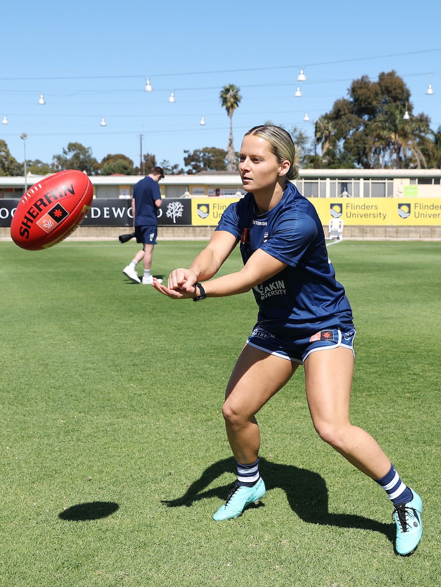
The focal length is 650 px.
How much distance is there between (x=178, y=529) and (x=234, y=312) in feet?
22.5

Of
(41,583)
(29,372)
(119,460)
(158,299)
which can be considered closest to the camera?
(41,583)

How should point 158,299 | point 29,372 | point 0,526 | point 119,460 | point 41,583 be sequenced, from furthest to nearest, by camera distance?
point 158,299 > point 29,372 > point 119,460 > point 0,526 > point 41,583

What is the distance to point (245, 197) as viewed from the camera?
3762 millimetres

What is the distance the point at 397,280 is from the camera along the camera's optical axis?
14.4 metres

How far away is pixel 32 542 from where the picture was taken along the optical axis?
329cm

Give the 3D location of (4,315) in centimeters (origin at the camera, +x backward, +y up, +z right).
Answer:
(-1009, -34, -334)

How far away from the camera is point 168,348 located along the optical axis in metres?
7.62

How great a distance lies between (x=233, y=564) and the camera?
3.09 m

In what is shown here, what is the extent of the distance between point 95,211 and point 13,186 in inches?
1126

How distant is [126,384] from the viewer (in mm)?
6102

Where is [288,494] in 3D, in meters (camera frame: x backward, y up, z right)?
(-3.91, -1.21, 0.41)

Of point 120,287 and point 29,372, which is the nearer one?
point 29,372

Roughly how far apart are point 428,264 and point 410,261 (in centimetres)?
116

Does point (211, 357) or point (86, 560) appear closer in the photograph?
point (86, 560)

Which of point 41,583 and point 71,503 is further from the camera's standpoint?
point 71,503

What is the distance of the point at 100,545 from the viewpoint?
10.7 ft

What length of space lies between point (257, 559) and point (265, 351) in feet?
3.46

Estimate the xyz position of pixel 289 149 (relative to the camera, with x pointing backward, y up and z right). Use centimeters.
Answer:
(-339, 75, 36)

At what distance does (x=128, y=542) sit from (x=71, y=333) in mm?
5498

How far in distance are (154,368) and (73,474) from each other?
2632 mm

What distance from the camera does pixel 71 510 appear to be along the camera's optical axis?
3.64 m

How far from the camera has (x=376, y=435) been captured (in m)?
4.77
